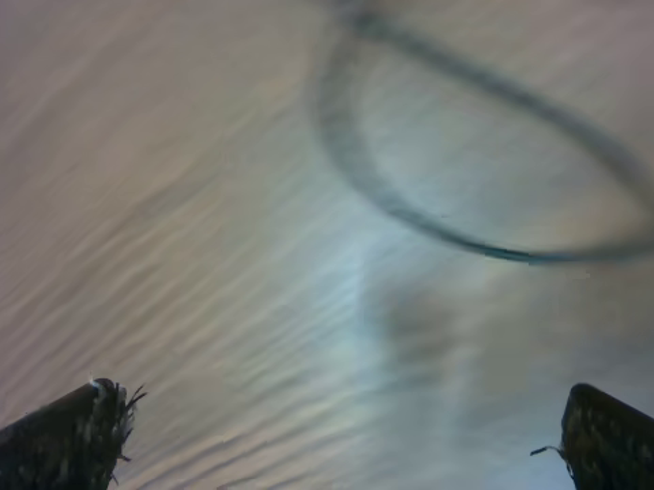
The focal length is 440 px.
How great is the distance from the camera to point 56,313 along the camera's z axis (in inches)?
10.65

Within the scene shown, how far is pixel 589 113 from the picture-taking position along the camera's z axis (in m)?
0.168

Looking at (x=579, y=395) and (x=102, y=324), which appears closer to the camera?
(x=579, y=395)

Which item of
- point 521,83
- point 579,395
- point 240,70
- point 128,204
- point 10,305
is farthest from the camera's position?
point 10,305

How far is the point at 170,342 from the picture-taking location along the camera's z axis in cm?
24.0

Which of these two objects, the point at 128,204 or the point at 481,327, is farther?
the point at 128,204

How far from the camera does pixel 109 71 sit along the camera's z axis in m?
0.256

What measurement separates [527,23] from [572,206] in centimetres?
7.7

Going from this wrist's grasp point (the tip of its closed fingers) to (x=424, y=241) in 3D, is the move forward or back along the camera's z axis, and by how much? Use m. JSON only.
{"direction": "forward", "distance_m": 0.097}

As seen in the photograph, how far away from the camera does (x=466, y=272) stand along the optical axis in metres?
0.185

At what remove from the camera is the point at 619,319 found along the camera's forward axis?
0.164 meters

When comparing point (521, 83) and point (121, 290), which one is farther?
point (121, 290)

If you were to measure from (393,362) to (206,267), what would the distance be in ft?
0.350

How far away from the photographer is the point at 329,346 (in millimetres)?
208

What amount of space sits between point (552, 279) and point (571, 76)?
8.2 cm

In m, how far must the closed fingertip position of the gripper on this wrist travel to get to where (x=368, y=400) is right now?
0.113

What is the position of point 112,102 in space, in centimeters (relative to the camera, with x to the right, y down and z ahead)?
(-12.1, -8.1, 25.5)

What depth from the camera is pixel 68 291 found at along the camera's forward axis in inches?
10.51

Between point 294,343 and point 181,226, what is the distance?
0.286 ft

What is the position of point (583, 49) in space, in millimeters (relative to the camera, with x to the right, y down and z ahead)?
(102, -78, 168)

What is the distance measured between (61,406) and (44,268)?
9.13 inches

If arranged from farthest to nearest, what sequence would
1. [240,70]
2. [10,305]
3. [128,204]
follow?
[10,305] → [128,204] → [240,70]

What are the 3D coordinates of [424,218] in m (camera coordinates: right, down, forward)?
(0.043, -0.012, 0.192)

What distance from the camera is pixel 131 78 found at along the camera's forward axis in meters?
0.250

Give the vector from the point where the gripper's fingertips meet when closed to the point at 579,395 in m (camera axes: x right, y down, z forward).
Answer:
(0.048, -0.003, -0.006)

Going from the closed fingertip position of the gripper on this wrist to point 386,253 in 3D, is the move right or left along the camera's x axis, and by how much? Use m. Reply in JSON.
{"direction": "right", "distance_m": 0.022}

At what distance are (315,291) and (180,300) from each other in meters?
0.077
